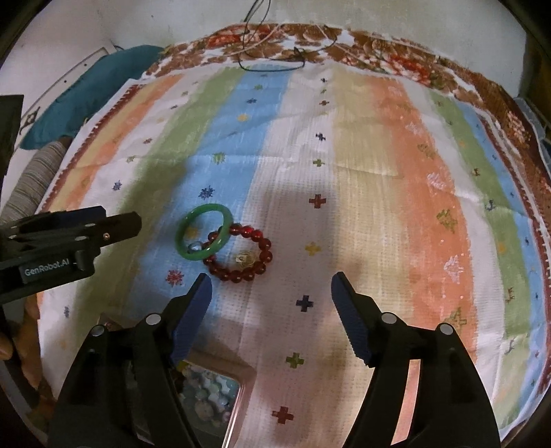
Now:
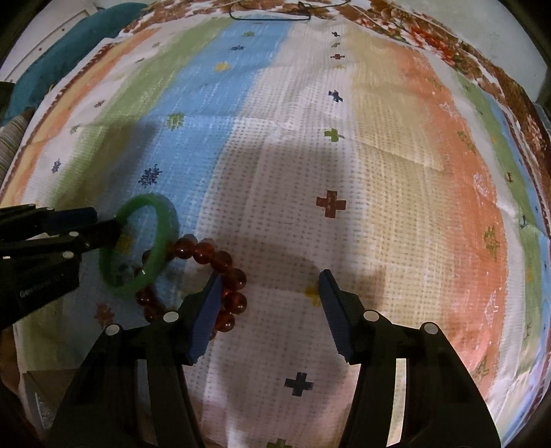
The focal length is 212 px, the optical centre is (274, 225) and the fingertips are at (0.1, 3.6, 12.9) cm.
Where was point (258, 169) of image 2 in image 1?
[275, 186]
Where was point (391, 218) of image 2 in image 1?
[354, 207]
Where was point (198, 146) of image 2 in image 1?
[237, 174]
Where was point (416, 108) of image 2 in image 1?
[381, 134]
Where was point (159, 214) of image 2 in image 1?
[223, 213]
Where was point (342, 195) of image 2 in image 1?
[324, 195]
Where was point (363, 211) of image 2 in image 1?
[336, 202]
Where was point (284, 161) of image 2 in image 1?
[289, 181]
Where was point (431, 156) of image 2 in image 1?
[388, 167]
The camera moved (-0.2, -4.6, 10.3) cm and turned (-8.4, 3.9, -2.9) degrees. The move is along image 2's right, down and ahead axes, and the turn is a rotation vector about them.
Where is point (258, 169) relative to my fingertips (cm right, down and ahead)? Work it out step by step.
In image 1: (275, 186)
Lens distortion: too large to triangulate
Depth by eye ≈ 14.4 cm
Right of the camera = (x - centre x) × depth / focal length = (258 - 274) × 14.4 / 212 = -1.1 cm
Down from the camera = (y - centre y) × depth / focal length = (169 - 225) × 14.4 / 212 = -3.8 cm
Offset = (right, down, depth) - fingertips = (-1.1, -3.8, 14.4) - (0.1, 3.6, 12.9) = (-1.2, -7.4, 1.5) cm
If I closed now, would that point be between the fingertips? no
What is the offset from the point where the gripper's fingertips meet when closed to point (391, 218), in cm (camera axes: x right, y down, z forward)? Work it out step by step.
In image 1: (354, 207)
Lens distortion: too large to triangulate
Depth by eye ≈ 13.3 cm
Right of the camera ≈ 8.2 cm
Down from the camera ≈ -0.5 cm
Offset = (right, down, depth) - fingertips = (8.2, -0.5, 13.3) - (0.1, 3.6, 12.9) = (8.1, -4.1, 0.4) cm
If I closed now, would that point be between the fingertips? no
